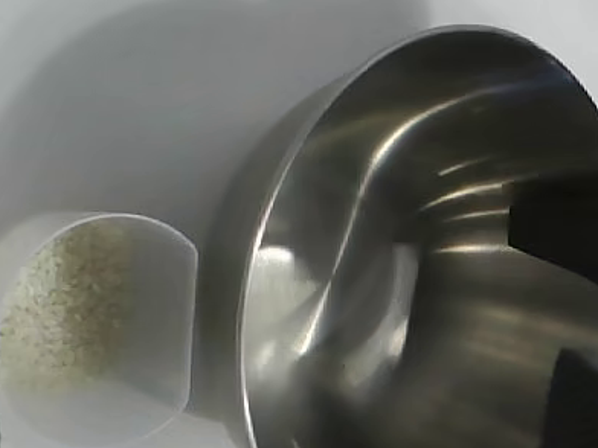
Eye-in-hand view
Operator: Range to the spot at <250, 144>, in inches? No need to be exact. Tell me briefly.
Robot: The distance between the lens and the spot at <250, 144> is 14 inches.
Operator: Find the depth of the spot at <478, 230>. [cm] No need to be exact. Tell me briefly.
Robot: The distance between the lens and the spot at <478, 230> is 38 centimetres.
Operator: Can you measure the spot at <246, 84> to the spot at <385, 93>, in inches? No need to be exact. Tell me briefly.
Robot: A string stretched from the spot at <246, 84> to the spot at <385, 93> would measure 3 inches.
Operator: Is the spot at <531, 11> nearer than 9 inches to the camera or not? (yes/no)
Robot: no
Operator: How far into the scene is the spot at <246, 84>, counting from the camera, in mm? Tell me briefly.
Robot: Seen from the camera, the spot at <246, 84> lies at a depth of 363 millimetres.
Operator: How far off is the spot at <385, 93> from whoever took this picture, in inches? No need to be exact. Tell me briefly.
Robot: The spot at <385, 93> lies at roughly 13 inches from the camera.
